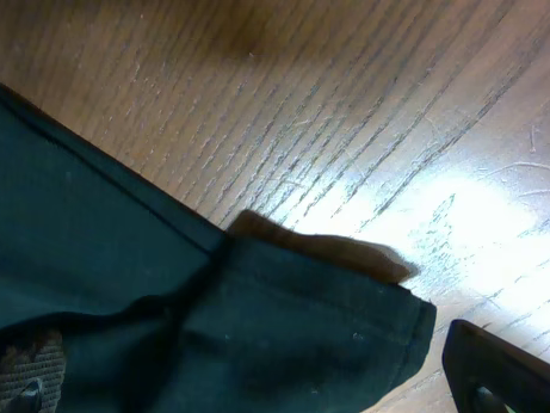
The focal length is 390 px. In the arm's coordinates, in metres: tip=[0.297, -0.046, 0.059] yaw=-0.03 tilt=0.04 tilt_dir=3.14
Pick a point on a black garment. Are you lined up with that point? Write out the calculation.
Black garment: at (30, 239)
Going straight down, the gripper lands at: (259, 223)
Offset right in the picture ≈ -0.100 m
Offset up in the picture ≈ -0.008 m
Picture right, in the arm's axes = (cos(yaw), sin(yaw)) = (cos(-0.03), sin(-0.03)) = (1.000, -0.030)
Picture up, in the arm's axes = (-sin(yaw), cos(yaw)) = (0.030, 1.000)
Move = offset right × picture right + offset up × picture up = -0.100 × (1.000, -0.030) + (-0.008) × (0.030, 1.000) = (-0.100, -0.005) m
Target = tip + move = (0.297, -0.046) + (-0.100, -0.005) = (0.197, -0.051) m
Distance to move = √((-0.100)² + (-0.005)²) = 0.100 m
Lined up (within 0.02 m)? 0.100 ≥ 0.02, so no
